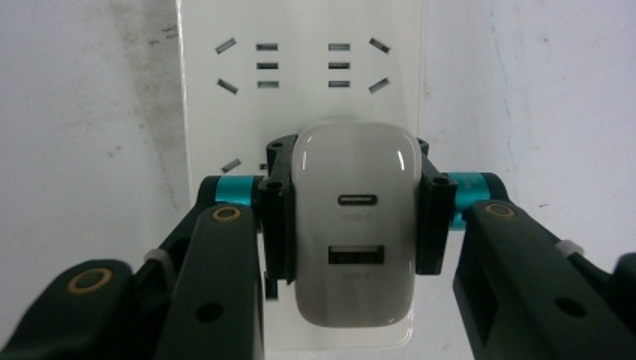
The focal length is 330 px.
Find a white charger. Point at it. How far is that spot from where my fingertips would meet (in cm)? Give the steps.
Where the fingertips would meet: pixel (343, 204), depth ≈ 11.2 cm
White charger: pixel (356, 159), depth ≈ 8.8 cm
Ahead = object depth − fingertip depth = 8.8 − 11.2 = -2.4 cm
Right of the fingertips ≈ 0.2 cm
Down from the fingertips ≈ -1.4 cm
Straight-line distance = √(ahead² + right² + down²) = √((-2.4)² + 0.2² + (-1.4)²) = 2.8 cm
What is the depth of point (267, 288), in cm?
11.6
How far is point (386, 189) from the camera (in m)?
0.089
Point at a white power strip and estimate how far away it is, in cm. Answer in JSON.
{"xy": [293, 63], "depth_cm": 11.1}
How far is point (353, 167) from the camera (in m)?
0.088
